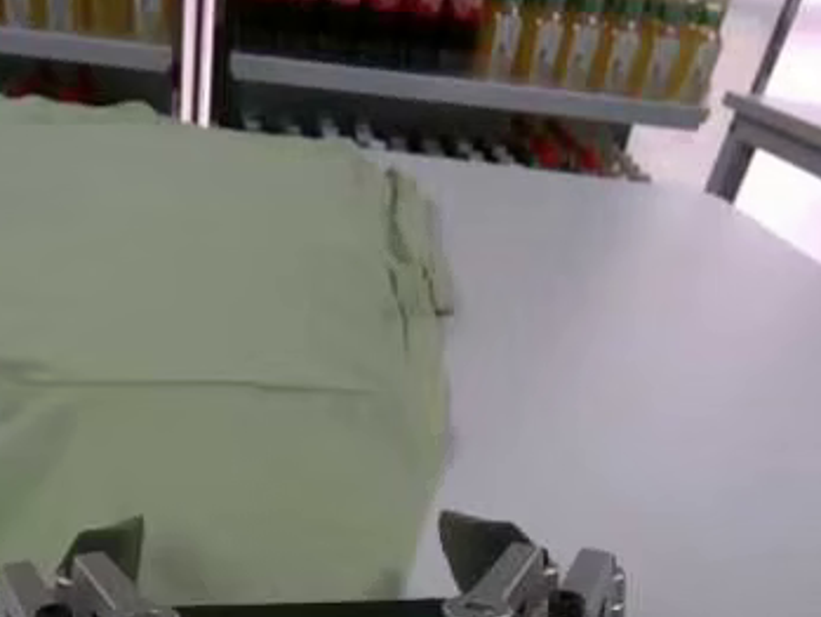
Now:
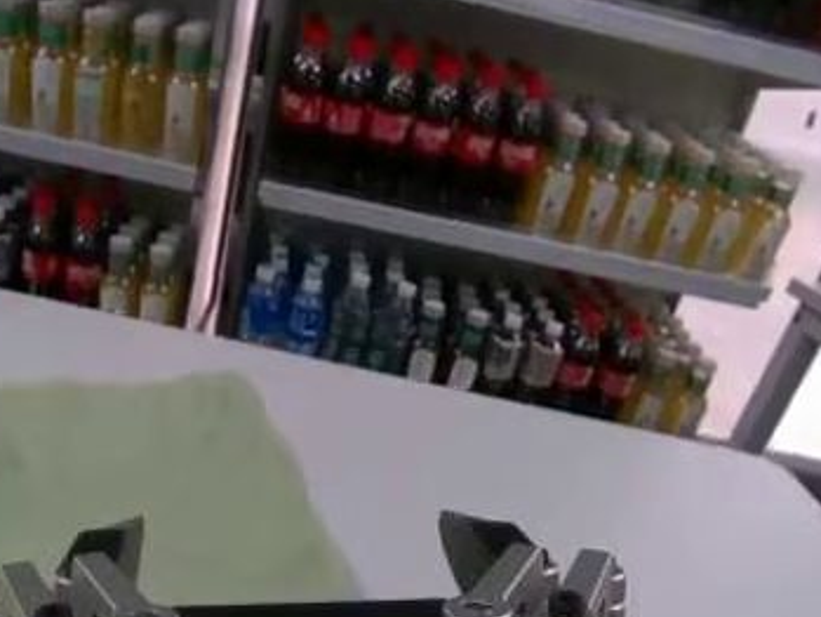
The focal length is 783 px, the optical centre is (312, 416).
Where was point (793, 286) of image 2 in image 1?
[728, 98]
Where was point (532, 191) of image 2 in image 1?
[484, 38]
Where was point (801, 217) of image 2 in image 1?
[731, 38]
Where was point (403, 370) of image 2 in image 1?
hidden
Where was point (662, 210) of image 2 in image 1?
[605, 44]
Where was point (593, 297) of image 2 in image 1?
[549, 141]
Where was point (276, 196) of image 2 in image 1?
[247, 67]
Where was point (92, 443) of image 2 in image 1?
[183, 192]
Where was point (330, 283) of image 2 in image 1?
hidden
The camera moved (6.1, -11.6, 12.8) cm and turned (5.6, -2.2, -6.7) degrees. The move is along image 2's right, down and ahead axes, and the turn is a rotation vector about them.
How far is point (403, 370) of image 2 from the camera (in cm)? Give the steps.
In image 1: hidden, so can't triangulate
Depth ≈ 140.4 cm
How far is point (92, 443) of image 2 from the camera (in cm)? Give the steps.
In image 1: (183, 192)
Lens distortion: small
Without the rotation = (183, 192) rotated by (-5.6, 2.2, 6.7) degrees = (238, 262)
Shift in y = 262 - 443 = -181 px
Pixels from centre = 262 - 416 = -154 px
Depth = (focal length * move down - pixels from centre * move ahead) / shift = (783 * (-11.6) - (-154) * 12.8) / (-181) = (-9082.8 - (-1971.2)) / (-181) = -7111.6 / (-181) = 39.3 cm
